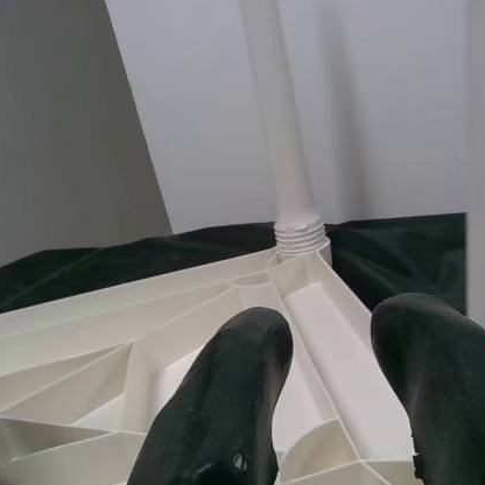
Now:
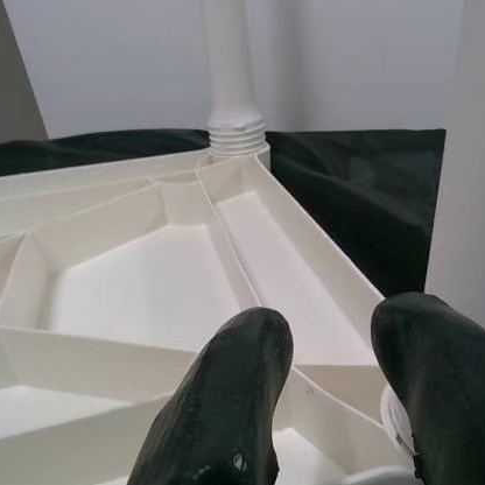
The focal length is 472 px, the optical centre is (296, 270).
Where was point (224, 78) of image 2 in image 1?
[286, 187]
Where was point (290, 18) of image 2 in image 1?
[348, 121]
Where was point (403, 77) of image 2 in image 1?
[459, 164]
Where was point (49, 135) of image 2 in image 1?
[146, 234]
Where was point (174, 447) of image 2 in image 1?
on the gripper
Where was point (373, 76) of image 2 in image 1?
[429, 165]
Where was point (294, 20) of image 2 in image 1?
[351, 123]
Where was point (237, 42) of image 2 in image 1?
[296, 156]
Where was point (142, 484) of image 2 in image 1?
on the gripper
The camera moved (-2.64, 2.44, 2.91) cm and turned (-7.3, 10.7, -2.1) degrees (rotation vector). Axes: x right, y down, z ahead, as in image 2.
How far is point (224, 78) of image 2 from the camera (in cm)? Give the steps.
In image 1: (286, 187)
Lens distortion: small
Without the rotation = (286, 187) rotated by (7.3, -10.7, 2.1) degrees = (199, 119)
Disparity in y = 119 - 78 = 41 px
Pixels from centre = 119 - 270 = -151 px
Depth = (focal length * move down - pixels from centre * move ahead) / disparity = (472 * 2.44 - (-151) * 2.91) / 41 = (1151.68 - (-439.41)) / 41 = 1591.09 / 41 = 38.8 cm
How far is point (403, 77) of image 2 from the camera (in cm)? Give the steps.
In image 1: (459, 164)
Lens distortion: small
Without the rotation = (459, 164) rotated by (7.3, -10.7, 2.1) degrees = (374, 110)
Disparity in y = 110 - 77 = 33 px
Pixels from centre = 110 - 270 = -160 px
Depth = (focal length * move down - pixels from centre * move ahead) / disparity = (472 * 2.44 - (-160) * 2.91) / 33 = (1151.68 - (-465.6)) / 33 = 1617.28 / 33 = 49.0 cm
